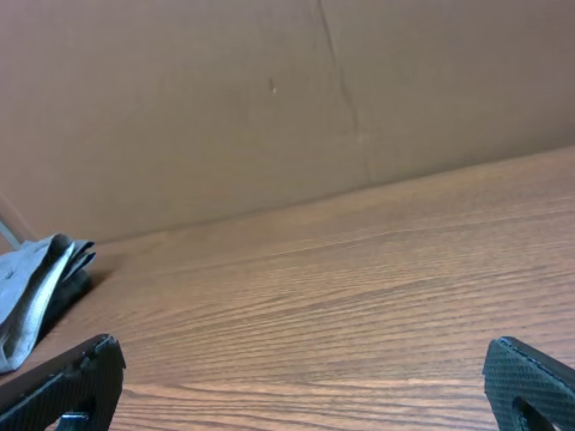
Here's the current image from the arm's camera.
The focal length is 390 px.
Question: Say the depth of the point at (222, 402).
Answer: It's about 347 millimetres away.

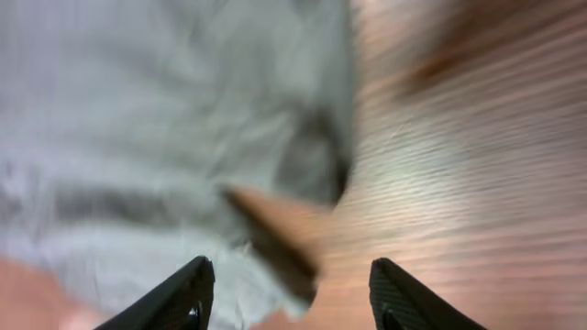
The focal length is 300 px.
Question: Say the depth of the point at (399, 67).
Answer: It's about 111 millimetres away.

